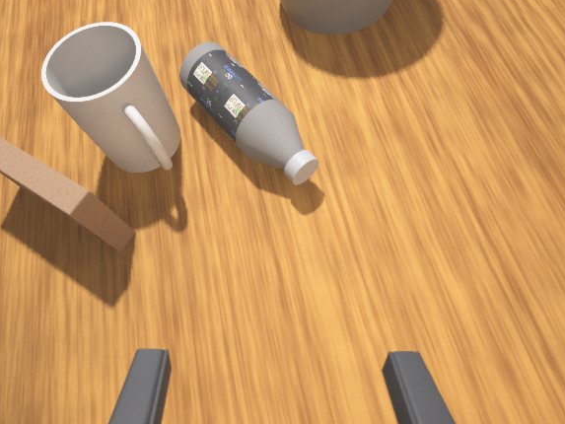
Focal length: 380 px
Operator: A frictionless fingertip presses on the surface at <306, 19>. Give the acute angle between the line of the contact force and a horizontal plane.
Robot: Around 14°
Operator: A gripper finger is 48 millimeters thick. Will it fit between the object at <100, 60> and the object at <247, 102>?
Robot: No
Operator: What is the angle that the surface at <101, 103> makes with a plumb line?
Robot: Around 0°
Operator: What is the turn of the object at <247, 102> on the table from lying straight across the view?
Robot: Around 52°
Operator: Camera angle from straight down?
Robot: Around 25°
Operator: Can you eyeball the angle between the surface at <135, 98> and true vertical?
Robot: Around 0°
